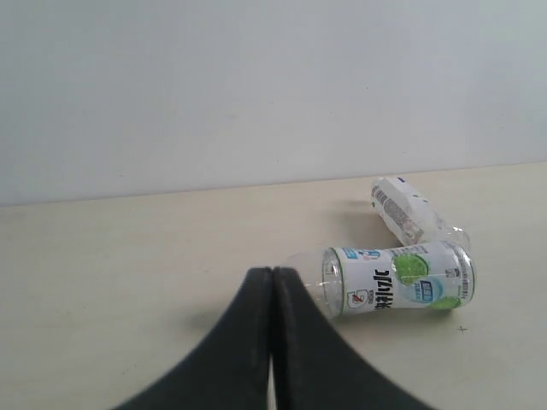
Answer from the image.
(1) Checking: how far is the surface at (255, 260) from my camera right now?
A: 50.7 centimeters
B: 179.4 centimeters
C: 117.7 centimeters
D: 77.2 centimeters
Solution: A
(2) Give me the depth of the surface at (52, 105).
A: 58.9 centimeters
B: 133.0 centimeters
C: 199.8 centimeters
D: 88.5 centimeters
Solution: A
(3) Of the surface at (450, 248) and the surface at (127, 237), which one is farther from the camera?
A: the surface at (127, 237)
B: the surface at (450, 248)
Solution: A
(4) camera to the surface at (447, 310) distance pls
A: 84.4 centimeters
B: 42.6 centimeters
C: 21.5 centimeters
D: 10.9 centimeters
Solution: B
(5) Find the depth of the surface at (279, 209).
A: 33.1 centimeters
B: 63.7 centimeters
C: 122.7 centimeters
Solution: B
